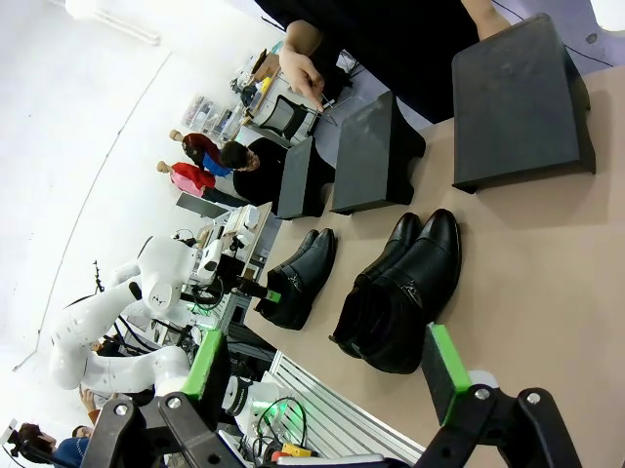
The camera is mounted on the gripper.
| point [83, 31] vs point [349, 396] nearer | point [349, 396] |
| point [349, 396] → point [479, 69] length | 600 mm |
| depth of point [207, 154] | 4937 mm |
| real distance point [551, 53] to point [555, 172] | 165 mm |
